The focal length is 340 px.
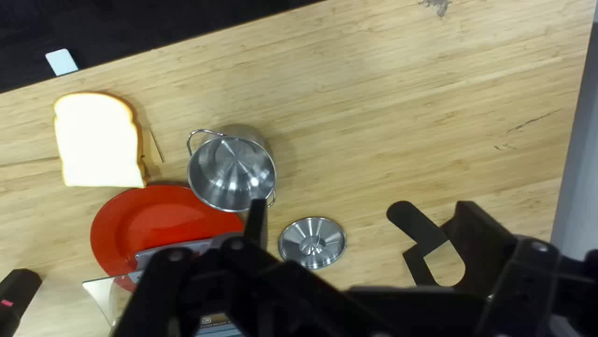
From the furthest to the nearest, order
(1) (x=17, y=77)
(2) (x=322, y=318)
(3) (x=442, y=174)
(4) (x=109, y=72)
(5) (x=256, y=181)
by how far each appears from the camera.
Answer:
(1) (x=17, y=77) > (3) (x=442, y=174) > (5) (x=256, y=181) > (4) (x=109, y=72) > (2) (x=322, y=318)

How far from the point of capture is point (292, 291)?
86 mm

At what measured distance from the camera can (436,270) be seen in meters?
0.674

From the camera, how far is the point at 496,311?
0.077 m

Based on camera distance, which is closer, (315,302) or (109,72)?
(315,302)

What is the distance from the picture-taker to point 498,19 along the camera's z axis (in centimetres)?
44.5

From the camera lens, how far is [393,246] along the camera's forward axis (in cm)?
64.1

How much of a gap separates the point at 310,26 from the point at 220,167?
0.240 metres

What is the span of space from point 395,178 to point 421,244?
15.3 cm

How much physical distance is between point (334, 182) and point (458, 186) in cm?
21.0

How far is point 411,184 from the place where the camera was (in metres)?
0.569

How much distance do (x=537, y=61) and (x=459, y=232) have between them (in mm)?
447

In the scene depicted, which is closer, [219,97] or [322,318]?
[322,318]

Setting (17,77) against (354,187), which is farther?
(17,77)

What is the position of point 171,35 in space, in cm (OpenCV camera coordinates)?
(-44.9, -47.5, 121.0)

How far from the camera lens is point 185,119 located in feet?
1.603

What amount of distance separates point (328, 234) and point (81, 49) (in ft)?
3.762

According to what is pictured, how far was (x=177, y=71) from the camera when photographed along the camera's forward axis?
45.4cm

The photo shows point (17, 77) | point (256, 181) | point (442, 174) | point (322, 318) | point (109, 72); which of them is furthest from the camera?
point (17, 77)

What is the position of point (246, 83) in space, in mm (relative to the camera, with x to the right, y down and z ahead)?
(-72, -119, 469)

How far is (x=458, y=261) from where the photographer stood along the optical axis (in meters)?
0.665

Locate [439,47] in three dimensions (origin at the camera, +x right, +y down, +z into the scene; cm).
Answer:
(18.9, -16.4, 45.9)

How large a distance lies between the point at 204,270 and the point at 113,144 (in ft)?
1.426
